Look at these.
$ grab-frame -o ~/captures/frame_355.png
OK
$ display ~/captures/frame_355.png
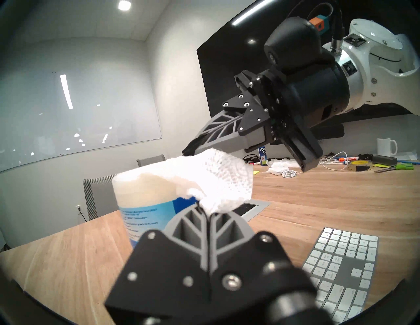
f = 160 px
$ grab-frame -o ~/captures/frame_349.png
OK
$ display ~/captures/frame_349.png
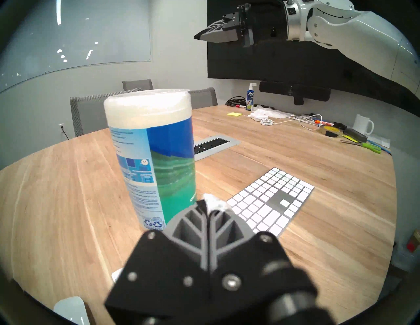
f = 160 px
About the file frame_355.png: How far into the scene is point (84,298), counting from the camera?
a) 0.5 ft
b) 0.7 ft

b)

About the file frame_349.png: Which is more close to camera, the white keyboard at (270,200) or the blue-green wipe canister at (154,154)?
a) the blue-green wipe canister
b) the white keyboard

a)

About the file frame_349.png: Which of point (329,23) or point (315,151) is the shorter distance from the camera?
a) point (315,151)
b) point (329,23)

b)

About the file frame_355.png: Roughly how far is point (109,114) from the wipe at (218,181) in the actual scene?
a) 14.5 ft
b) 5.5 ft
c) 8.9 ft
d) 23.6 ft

c)

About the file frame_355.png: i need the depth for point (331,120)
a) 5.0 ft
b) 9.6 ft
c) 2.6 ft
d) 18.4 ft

c)

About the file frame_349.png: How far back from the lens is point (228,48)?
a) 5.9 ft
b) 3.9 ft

b)

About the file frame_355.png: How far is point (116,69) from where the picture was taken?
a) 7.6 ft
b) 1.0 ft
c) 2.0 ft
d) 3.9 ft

a)

